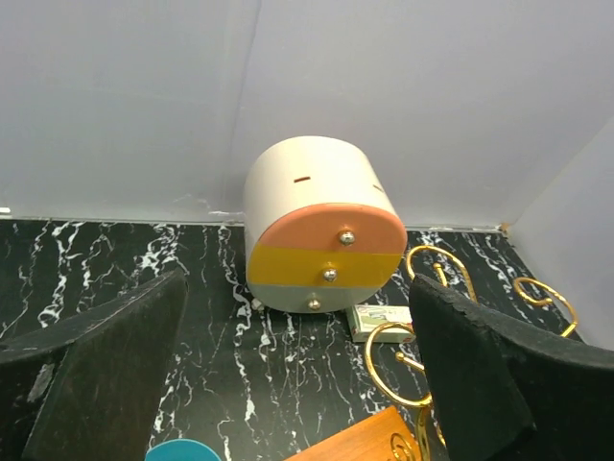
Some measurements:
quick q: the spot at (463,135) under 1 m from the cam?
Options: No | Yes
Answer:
Yes
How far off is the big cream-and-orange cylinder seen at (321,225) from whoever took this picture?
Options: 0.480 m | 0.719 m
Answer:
0.480 m
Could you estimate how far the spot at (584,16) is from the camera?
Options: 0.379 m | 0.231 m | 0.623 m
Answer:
0.623 m
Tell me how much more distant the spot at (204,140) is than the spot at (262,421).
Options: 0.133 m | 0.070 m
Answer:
0.133 m
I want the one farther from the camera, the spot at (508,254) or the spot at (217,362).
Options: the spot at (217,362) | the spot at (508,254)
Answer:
the spot at (508,254)
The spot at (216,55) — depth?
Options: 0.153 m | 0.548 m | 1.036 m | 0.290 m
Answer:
0.548 m
